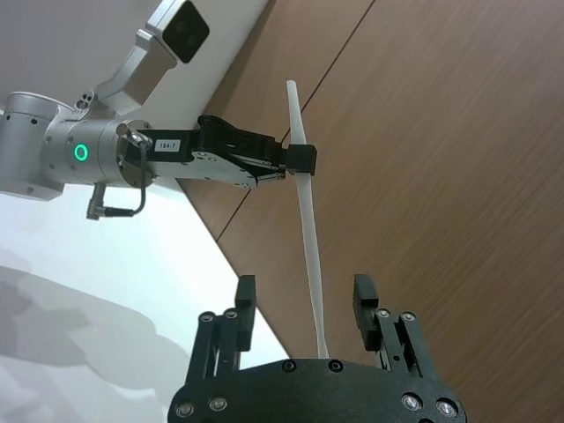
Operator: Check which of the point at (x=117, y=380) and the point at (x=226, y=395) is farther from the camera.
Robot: That's the point at (x=117, y=380).
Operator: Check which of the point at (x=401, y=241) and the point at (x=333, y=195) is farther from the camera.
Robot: That's the point at (x=333, y=195).
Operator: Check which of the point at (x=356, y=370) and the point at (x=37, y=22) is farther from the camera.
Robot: That's the point at (x=37, y=22).
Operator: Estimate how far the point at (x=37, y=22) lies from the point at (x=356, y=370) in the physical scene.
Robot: approx 88.5 cm
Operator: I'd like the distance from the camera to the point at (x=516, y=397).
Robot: I'd say 36.3 cm.
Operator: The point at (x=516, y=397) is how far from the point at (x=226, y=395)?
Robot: Approximately 39.5 cm.
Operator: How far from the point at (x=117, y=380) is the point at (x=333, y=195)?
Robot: My estimate is 40.7 cm.
